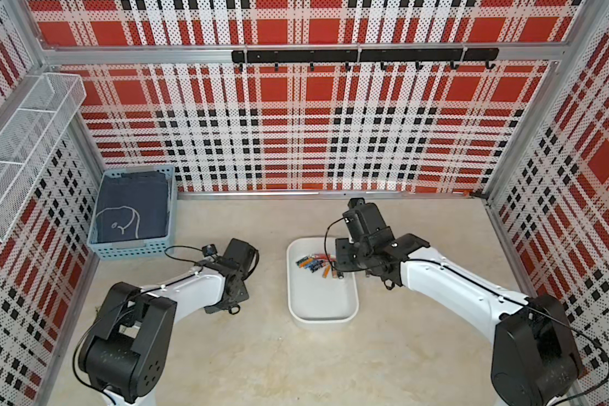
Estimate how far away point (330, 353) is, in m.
0.919
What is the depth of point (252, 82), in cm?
99.6
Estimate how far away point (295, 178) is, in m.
1.272
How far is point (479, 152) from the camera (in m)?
1.162
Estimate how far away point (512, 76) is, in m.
0.979
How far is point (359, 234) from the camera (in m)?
0.723
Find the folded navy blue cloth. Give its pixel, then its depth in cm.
(131, 207), 109.5 cm
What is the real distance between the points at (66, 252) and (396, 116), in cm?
94.6
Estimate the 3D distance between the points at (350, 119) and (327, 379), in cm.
67.2
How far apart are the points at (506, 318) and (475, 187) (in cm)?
86.6
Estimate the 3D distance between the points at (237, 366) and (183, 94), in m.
0.682
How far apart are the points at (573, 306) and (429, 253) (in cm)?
55.9
